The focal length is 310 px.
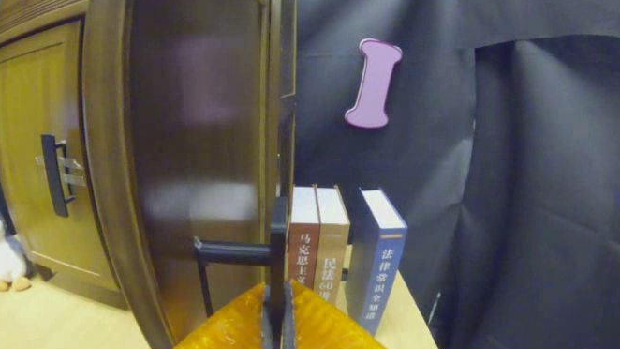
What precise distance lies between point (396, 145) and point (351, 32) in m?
0.414

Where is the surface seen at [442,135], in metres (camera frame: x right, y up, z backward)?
(0.437, 0.140, -0.899)

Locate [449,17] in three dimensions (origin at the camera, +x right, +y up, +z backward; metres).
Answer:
(0.490, 0.589, -0.796)

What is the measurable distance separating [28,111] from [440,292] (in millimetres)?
1314

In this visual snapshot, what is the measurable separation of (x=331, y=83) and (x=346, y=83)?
48 mm

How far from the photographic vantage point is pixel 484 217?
77.8cm

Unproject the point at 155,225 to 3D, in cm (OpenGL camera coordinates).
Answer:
(-5.9, -2.3, -10.3)

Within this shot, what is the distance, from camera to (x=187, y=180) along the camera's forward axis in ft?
0.444

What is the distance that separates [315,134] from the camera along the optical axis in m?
0.861

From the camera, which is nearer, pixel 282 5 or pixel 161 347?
pixel 161 347

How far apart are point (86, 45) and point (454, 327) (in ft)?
3.675

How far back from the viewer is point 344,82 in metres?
0.823

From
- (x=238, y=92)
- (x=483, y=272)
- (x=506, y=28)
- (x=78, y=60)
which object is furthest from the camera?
(x=483, y=272)

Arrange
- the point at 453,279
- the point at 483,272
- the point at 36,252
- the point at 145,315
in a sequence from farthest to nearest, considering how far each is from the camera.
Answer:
1. the point at 453,279
2. the point at 483,272
3. the point at 36,252
4. the point at 145,315

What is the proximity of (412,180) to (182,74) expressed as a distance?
90.7cm

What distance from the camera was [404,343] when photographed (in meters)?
0.439

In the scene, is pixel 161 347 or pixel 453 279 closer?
pixel 161 347

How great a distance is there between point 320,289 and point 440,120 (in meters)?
0.728

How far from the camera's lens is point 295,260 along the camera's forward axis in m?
0.410

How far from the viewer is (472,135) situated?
89.7 cm

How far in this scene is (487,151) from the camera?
0.785m

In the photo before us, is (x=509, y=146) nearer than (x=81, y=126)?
No

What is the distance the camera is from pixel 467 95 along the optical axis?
34.16 inches
